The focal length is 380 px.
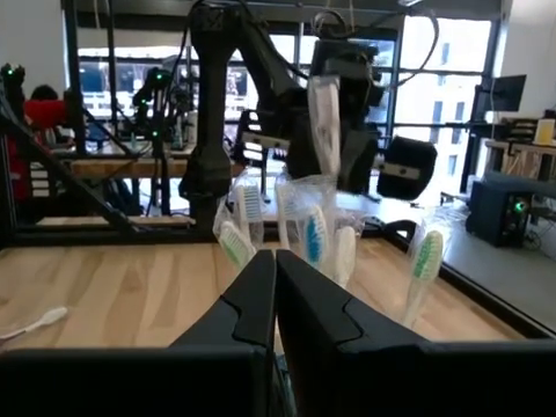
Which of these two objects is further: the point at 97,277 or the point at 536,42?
the point at 536,42

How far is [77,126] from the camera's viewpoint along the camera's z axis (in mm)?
1834

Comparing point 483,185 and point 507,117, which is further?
point 507,117

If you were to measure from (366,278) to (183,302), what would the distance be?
285 mm

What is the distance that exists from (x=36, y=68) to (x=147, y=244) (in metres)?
3.388

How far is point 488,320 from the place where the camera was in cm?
49.7

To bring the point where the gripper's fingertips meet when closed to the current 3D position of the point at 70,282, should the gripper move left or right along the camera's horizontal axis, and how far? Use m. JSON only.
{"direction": "left", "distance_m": 0.305}

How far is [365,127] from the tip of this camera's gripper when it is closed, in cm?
28.8

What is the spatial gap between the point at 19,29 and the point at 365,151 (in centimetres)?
389.2

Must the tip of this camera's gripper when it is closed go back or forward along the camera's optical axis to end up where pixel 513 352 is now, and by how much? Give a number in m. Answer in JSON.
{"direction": "back", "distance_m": 0.072}

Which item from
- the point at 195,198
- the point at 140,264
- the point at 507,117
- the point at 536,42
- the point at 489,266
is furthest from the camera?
the point at 536,42

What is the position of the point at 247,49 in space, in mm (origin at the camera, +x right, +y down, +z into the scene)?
(-46, -233, 545)

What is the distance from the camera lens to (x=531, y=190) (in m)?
3.049

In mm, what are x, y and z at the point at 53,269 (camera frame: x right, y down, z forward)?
(-350, 95, 557)

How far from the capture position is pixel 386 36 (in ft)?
15.290

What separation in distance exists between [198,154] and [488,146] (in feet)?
12.128

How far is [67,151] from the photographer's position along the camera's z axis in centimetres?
174.8

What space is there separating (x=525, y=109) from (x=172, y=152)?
162.22 inches

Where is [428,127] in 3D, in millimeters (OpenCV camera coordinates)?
(1905, -1032, 4969)

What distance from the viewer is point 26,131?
0.601 meters

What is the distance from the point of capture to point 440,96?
4.939 metres

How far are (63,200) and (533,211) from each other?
337.1 centimetres

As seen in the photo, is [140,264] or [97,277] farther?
[140,264]

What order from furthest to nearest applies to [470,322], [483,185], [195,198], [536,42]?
[536,42] > [483,185] > [195,198] > [470,322]

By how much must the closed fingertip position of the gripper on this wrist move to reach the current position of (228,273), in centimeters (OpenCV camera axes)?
(-7.9, 8.5, 47.6)

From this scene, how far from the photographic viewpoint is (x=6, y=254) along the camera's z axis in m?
0.599

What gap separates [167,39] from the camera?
3.729 m
